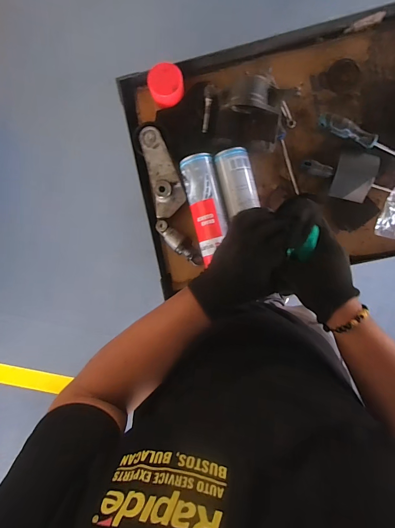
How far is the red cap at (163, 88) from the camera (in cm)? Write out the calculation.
Edges: (165, 62), (165, 108)
Actual size: about 8.9 cm
Size in the image = 108 - 62 = 46 px
Focal length: about 300 px
Distance = focal length * actual size / size in the image = 300 * 8.9 / 46 = 58.0 cm
